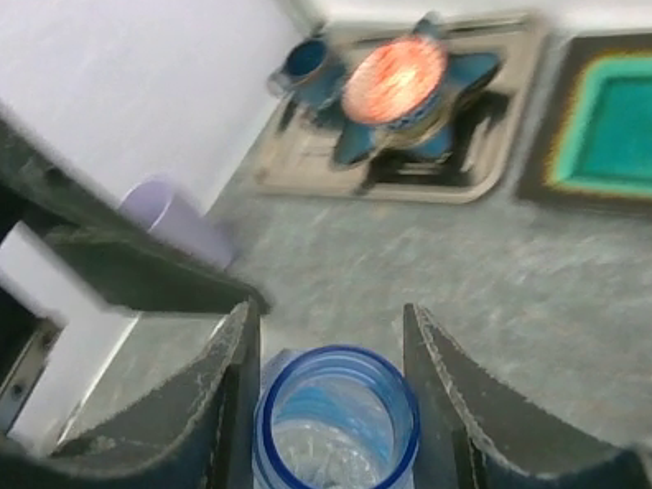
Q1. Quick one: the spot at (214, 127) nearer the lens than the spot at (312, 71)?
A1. no

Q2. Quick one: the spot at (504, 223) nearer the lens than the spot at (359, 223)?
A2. yes

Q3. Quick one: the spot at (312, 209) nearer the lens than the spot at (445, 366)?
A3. no

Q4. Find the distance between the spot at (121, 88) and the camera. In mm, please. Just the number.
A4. 816

